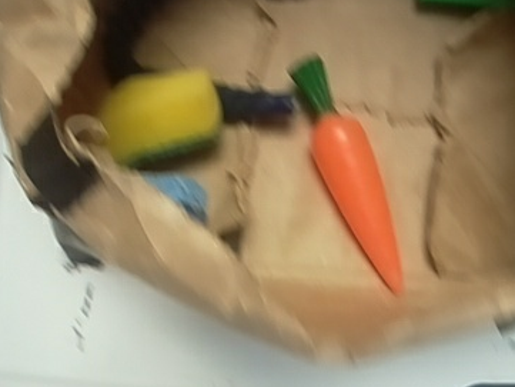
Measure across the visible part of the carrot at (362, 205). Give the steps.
Real size ≈ 13.1 cm
Edges: (305, 60), (398, 293)
Apparent size = √((398 − 305)² + (293 − 60)²) = 251 px
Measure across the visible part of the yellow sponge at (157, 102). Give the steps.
Real size ≈ 4.2 cm
Edges: (149, 74), (173, 155)
Apparent size = √((173 − 149)² + (155 − 74)²) = 84 px
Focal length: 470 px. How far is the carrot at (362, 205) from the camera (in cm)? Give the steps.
Depth = focal length × real size / apparent size = 470 × 13.1 / 251 = 24.5 cm
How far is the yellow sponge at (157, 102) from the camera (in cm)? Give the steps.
Depth = focal length × real size / apparent size = 470 × 4.2 / 84 = 23.5 cm
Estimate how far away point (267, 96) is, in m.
0.242
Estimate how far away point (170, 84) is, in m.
0.226
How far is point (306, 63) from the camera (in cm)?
23.9
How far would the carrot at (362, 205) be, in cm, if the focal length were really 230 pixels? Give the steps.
Depth = focal length × real size / apparent size = 230 × 13.1 / 251 = 12.0 cm
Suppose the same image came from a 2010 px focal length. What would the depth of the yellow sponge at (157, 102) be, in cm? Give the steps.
Depth = focal length × real size / apparent size = 2010 × 4.2 / 84 = 100.5 cm
